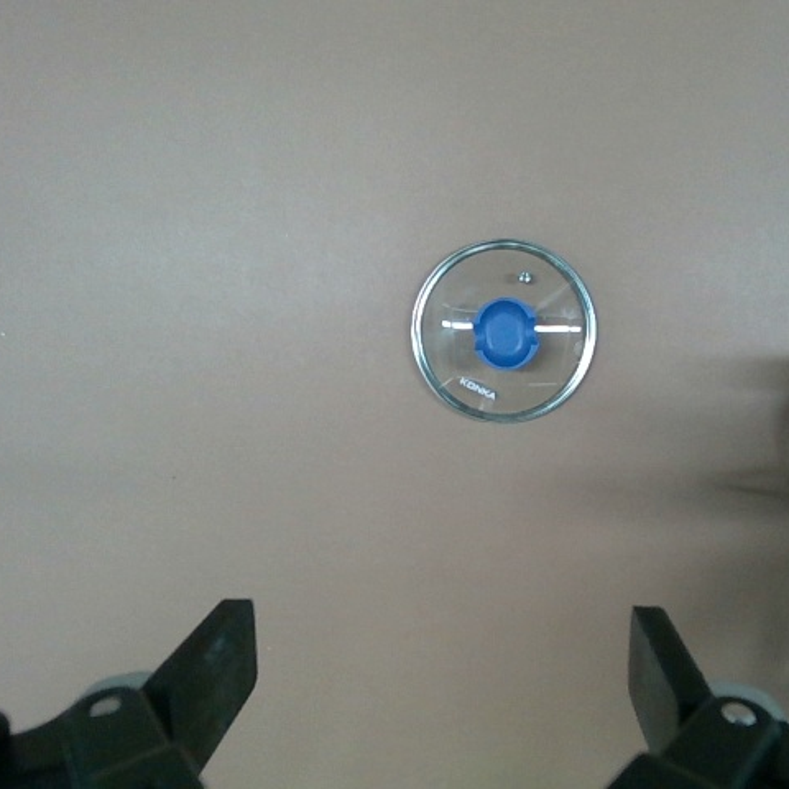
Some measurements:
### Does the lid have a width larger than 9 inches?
No

